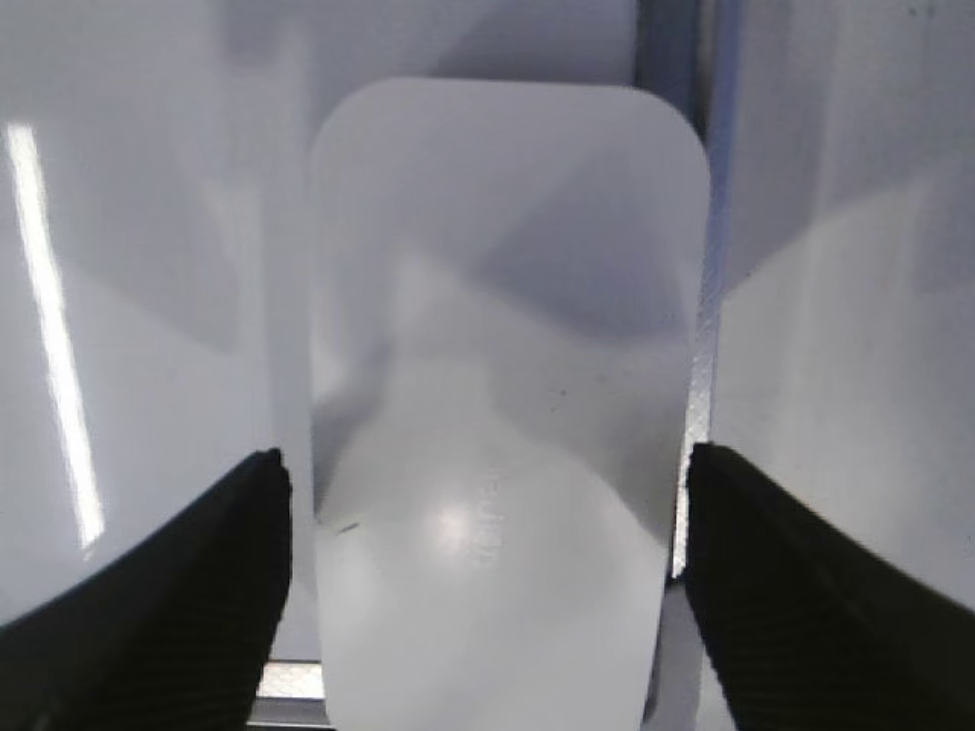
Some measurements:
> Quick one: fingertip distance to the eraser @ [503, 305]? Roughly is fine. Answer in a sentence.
That's about 3cm.
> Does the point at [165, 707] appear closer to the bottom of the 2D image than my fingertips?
Yes.
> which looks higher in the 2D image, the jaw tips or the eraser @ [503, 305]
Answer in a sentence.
The eraser @ [503, 305] is higher in the 2D image.
